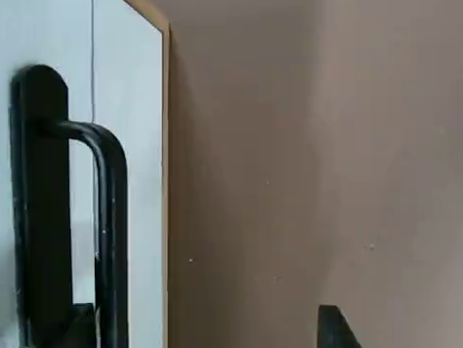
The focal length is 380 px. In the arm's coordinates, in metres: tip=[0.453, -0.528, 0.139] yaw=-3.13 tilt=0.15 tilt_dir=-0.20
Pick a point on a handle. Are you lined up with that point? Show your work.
Handle: at (42, 128)
Where the gripper would land: (248, 235)
Offset right in the picture ≈ -0.058 m
Offset up in the picture ≈ 0.075 m
Picture right, in the arm's axes = (cos(yaw), sin(yaw)) = (cos(-3.13), sin(-3.13)) = (-1.000, -0.012)
Picture up, in the arm's axes = (-sin(yaw), cos(yaw)) = (0.012, -1.000)
Move = offset right × picture right + offset up × picture up = -0.058 × (-1.000, -0.012) + 0.075 × (0.012, -1.000) = (0.059, -0.074) m
Target = tip + move = (0.453, -0.528) + (0.059, -0.074) = (0.512, -0.602) m
Length of the move = √(0.059² + (-0.074)²) = 0.095 m
Lined up (within 0.02 m)? 0.095 ≥ 0.02, so no
